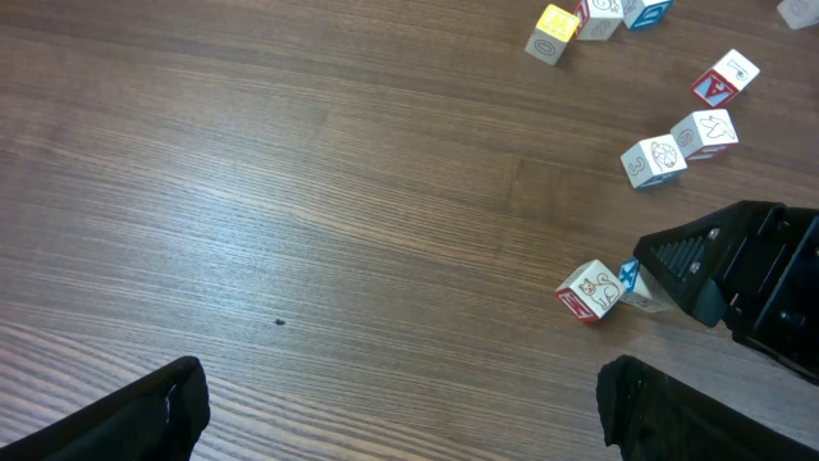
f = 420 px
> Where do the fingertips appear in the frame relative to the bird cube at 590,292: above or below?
below
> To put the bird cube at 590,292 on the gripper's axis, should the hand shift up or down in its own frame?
down
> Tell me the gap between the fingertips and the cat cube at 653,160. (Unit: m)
0.30 m
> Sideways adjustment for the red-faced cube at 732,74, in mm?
right by 268 mm
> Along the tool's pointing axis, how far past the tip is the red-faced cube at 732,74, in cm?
29 cm
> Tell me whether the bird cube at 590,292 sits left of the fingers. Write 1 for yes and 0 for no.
0
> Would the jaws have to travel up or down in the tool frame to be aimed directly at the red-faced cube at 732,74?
up
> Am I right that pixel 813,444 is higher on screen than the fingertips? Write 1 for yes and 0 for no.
0
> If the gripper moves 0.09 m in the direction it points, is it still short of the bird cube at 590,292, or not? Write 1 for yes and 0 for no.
1
